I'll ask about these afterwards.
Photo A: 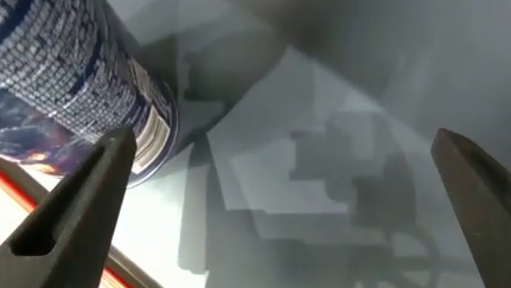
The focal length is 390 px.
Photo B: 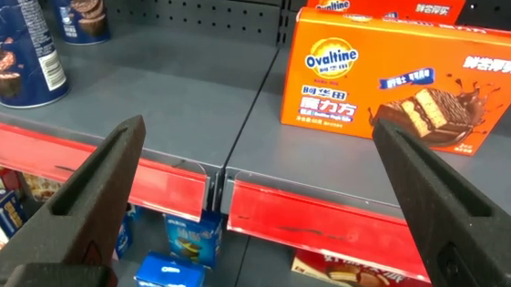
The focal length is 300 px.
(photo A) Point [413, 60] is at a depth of 8.5 inches.
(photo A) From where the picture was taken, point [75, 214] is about 3.3 inches away.
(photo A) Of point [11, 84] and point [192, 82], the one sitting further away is point [192, 82].
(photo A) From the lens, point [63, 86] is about 4.0 inches away.
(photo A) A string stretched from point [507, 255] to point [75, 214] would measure 3.7 inches.
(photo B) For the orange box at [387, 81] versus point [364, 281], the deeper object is point [364, 281].
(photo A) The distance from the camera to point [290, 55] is 8.6 inches.
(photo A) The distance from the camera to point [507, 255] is 3.3 inches.
